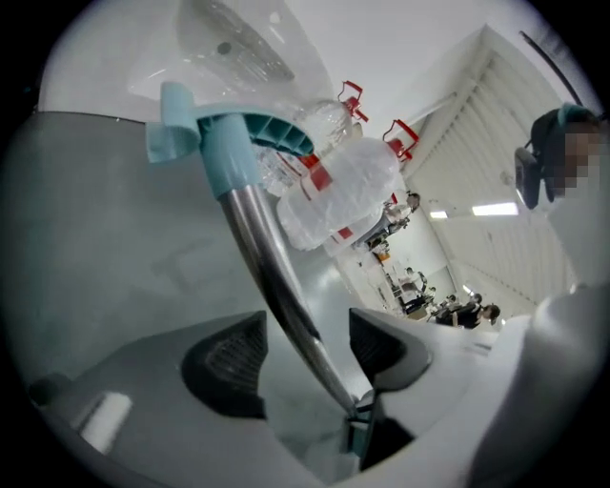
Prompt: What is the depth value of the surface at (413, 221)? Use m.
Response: 4.725

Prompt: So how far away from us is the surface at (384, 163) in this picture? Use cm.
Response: 36.8

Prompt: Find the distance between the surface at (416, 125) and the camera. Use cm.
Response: 171.1

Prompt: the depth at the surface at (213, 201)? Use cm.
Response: 33.9

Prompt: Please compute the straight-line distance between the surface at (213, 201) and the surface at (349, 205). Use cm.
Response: 39.0

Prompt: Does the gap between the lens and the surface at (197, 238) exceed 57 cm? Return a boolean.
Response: false

